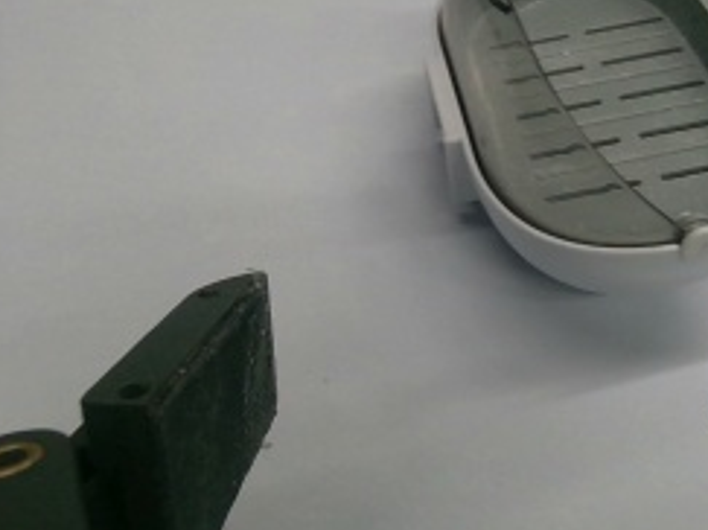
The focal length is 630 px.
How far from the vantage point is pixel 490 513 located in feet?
0.456

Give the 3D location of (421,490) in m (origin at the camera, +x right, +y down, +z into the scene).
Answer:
(0.015, 0.051, 0.142)

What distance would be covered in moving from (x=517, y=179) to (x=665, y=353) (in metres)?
0.065

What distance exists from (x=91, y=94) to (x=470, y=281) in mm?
135

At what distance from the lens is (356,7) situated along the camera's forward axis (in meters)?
0.259

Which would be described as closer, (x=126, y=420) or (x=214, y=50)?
(x=126, y=420)

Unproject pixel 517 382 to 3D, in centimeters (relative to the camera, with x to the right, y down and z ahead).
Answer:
(4.2, 3.1, 16.0)

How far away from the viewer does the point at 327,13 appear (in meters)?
0.255

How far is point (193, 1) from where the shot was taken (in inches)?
9.87

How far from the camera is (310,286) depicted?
17.4 cm

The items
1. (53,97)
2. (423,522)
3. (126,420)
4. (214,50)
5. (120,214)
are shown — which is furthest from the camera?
(214,50)

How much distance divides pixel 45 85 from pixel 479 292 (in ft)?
0.502

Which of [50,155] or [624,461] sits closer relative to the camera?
[624,461]

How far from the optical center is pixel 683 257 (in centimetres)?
13.5

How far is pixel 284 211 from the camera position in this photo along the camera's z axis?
0.623 feet

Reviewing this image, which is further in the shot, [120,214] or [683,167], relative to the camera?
[120,214]

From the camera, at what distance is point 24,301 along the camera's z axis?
166 millimetres

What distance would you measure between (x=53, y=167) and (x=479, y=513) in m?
0.152

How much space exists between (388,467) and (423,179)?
94 millimetres

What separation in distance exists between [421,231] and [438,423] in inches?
2.40

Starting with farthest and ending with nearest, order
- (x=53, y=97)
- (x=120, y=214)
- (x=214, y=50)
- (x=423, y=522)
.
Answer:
(x=214, y=50) > (x=53, y=97) > (x=120, y=214) > (x=423, y=522)

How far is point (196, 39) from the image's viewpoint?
23.6 cm

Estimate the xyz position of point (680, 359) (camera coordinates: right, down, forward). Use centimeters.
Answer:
(9.1, 2.7, 16.7)
